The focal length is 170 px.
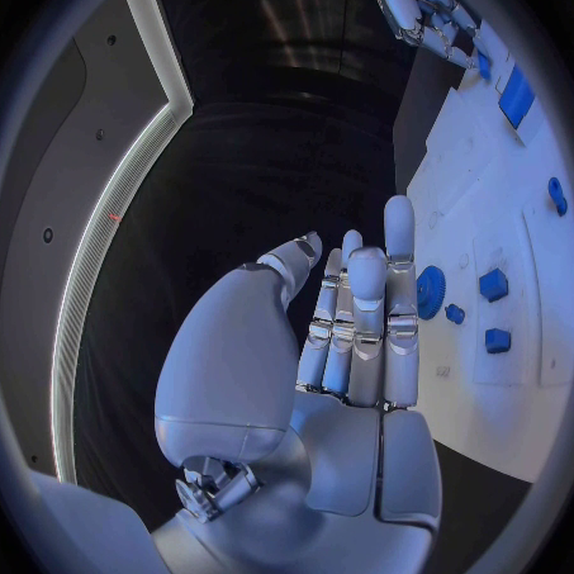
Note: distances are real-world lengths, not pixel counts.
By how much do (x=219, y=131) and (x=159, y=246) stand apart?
2.609ft

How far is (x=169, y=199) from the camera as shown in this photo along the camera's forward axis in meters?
0.912

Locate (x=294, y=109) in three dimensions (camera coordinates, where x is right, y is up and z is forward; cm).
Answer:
(5.3, 99.9, 97.8)

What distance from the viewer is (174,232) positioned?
830 mm

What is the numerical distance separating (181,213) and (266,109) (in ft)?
2.799

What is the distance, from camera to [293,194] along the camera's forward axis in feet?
2.584

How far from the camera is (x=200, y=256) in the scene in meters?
0.767

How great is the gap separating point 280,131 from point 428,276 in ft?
3.616

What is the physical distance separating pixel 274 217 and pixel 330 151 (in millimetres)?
465

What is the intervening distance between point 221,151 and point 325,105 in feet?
2.522

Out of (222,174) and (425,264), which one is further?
(222,174)

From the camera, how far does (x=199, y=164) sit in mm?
954

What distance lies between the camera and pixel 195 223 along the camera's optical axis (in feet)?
2.696

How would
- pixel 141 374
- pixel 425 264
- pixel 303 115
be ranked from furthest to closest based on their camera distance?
pixel 303 115, pixel 141 374, pixel 425 264

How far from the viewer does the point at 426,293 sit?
0.561 ft

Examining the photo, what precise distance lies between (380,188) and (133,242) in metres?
1.506

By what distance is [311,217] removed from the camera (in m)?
0.746

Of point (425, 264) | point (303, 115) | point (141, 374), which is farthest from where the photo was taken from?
point (303, 115)

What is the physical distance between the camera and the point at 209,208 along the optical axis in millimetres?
834

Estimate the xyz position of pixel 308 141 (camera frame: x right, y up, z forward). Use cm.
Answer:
(12.5, 68.2, 87.5)

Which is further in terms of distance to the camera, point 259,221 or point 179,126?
point 179,126

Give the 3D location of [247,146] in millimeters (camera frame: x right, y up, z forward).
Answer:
(-242, 697, 924)

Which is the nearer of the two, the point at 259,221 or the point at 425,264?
the point at 425,264
